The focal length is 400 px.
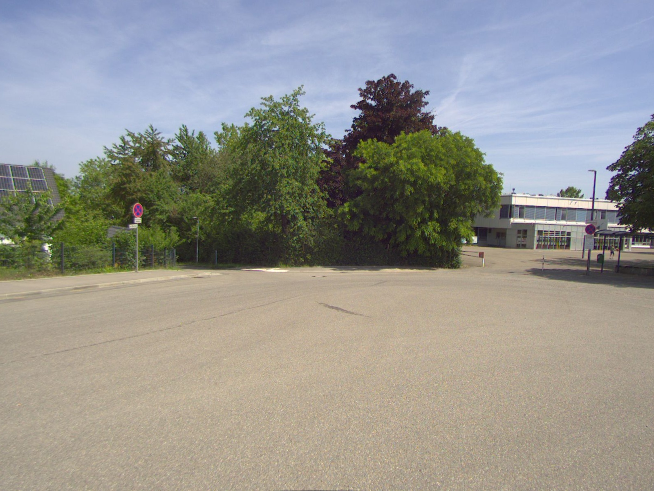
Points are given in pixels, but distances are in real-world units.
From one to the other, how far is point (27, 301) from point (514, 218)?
66332mm

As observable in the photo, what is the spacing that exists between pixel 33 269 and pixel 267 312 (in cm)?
1000

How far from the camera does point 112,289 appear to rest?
12171 mm

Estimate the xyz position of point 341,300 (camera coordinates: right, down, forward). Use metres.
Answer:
(0.39, 1.41, 10.85)

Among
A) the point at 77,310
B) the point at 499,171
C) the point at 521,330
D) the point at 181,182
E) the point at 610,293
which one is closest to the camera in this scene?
the point at 521,330

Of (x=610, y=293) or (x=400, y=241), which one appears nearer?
(x=610, y=293)

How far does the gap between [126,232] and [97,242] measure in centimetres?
158

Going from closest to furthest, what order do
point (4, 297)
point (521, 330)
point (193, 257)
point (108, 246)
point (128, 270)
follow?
point (521, 330) → point (4, 297) → point (128, 270) → point (108, 246) → point (193, 257)

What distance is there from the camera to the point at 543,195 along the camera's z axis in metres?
65.7

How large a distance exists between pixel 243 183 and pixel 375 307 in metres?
19.7

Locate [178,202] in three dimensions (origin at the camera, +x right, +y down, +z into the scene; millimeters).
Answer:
(-15342, -4296, 41364)

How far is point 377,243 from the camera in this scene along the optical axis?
28.3 m

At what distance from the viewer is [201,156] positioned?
4353cm

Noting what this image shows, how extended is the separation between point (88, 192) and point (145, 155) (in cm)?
3559

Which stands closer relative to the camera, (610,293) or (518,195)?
(610,293)

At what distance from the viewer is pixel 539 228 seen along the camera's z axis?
60025mm

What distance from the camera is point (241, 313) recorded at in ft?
27.3

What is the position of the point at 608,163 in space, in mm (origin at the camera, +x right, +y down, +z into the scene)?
(17014, -4749, 24725)

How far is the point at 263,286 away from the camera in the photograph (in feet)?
45.8

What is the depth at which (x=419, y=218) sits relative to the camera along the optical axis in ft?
90.8

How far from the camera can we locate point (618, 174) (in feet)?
83.3

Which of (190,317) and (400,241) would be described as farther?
(400,241)

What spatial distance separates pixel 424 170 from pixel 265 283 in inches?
535
